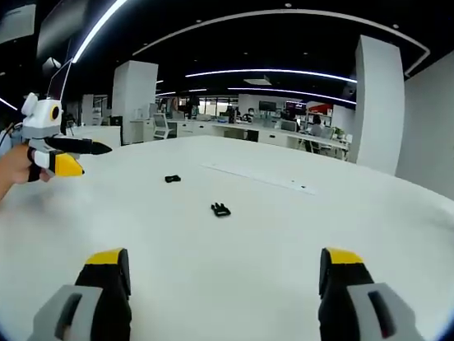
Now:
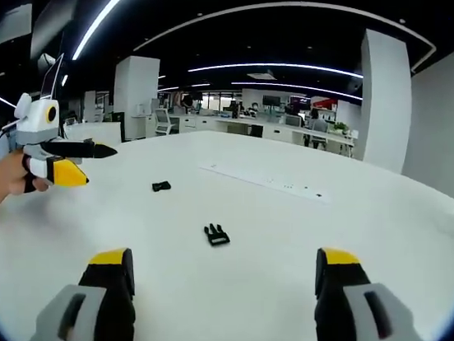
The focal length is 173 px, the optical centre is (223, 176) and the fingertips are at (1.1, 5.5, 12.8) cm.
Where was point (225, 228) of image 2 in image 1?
[229, 209]
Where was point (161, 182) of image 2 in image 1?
[172, 175]
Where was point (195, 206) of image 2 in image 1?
[197, 200]
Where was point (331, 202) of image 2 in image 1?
[325, 198]
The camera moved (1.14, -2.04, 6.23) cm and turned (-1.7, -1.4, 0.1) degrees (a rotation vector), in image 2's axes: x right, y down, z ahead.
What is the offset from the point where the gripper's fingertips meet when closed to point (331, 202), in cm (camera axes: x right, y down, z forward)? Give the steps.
Same point in image 1: (325, 198)
Lens distortion: too large to triangulate
Depth: about 25.1 cm
Right of the camera: about 18.5 cm
Down from the camera: about 4.5 cm
From the fingertips = (right, down, depth) - fingertips = (18.5, 4.5, 25.1) - (1.1, 5.5, 12.8) = (17.4, -1.0, 12.3) cm
Between the fingers? no
